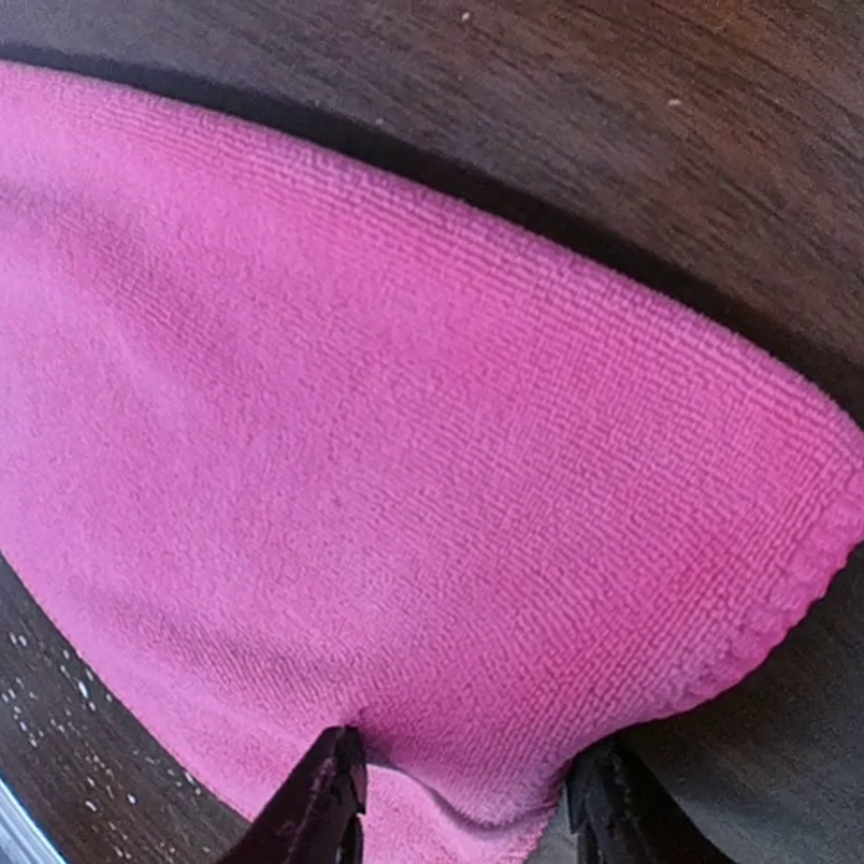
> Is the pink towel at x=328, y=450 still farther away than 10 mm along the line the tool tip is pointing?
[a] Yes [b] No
a
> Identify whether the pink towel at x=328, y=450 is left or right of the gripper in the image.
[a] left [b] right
a
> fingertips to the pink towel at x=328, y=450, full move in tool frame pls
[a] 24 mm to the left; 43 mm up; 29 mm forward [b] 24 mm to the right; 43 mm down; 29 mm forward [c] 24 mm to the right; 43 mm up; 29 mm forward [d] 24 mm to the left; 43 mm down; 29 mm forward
a
